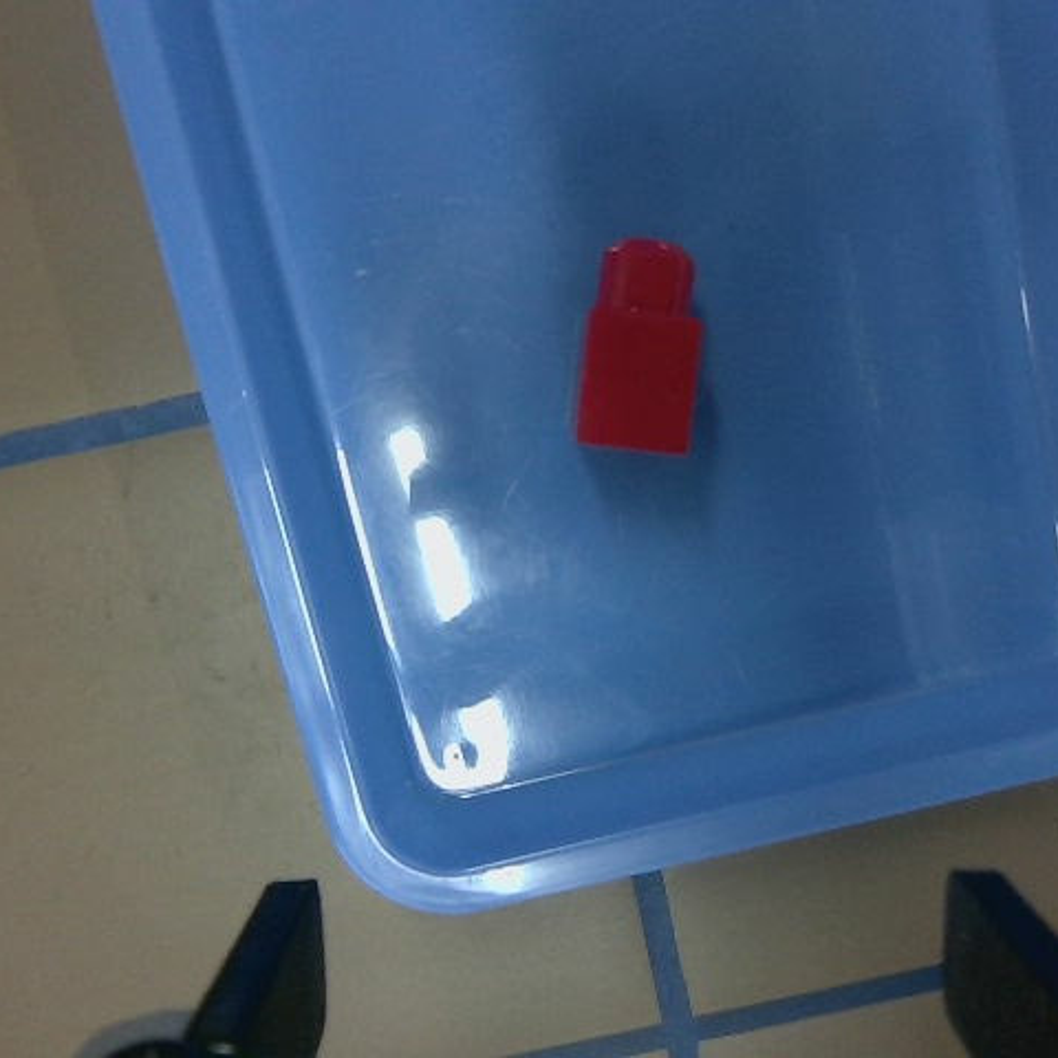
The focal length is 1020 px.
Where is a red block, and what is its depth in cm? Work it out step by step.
Pixel: (642, 331)
Edges: (631, 447), (656, 242)
Apparent size = sqrt((656 - 631)**2 + (447 - 242)**2) = 207 px
Real size ~ 5.7 cm
Distance = focal length * real size / apparent size = 1020 * 5.7 / 207 = 28.1 cm
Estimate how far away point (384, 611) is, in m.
0.316
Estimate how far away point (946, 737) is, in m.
0.313
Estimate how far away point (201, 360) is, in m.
0.276
